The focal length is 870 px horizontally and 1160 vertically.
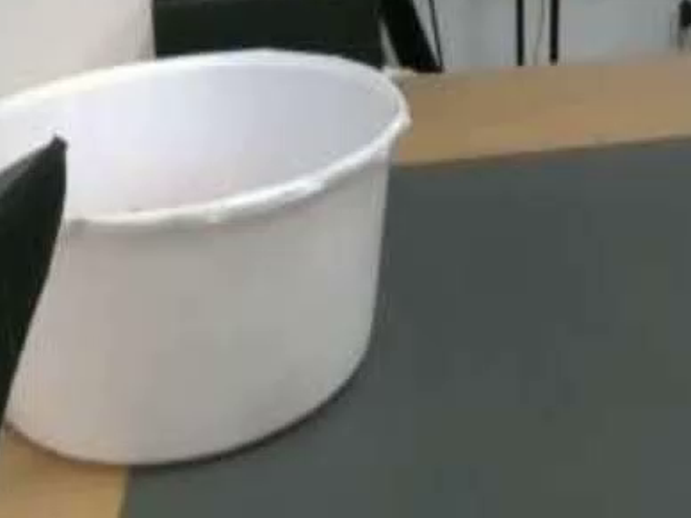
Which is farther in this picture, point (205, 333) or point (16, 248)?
point (205, 333)

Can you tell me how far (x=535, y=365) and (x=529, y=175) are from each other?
23.2 centimetres

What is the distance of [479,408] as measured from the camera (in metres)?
0.391

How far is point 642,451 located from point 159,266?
20.2 centimetres

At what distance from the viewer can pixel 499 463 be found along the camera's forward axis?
1.174 feet

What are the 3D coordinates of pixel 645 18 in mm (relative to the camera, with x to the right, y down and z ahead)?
(1125, -682, 3238)

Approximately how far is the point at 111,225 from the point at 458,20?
296.3 centimetres

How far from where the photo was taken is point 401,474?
356mm

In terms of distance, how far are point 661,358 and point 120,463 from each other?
0.252 metres

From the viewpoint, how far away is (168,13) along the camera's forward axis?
0.736 m

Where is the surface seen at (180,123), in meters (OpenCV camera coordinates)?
(-0.099, -0.062, 0.515)

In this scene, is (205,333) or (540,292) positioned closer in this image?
(205,333)

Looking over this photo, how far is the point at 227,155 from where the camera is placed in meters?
0.513

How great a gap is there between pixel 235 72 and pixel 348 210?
0.588 feet

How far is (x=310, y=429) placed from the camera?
383 millimetres

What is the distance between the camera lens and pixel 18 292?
11.1 cm

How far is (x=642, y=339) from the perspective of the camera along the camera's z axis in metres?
0.432

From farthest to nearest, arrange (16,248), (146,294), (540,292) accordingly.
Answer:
(540,292)
(146,294)
(16,248)

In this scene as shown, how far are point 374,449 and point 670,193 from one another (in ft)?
1.015

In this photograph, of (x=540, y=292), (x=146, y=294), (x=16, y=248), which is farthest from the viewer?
(x=540, y=292)

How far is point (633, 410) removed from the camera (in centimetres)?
38.3

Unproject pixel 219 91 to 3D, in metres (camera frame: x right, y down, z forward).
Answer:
(-0.075, -0.076, 0.514)
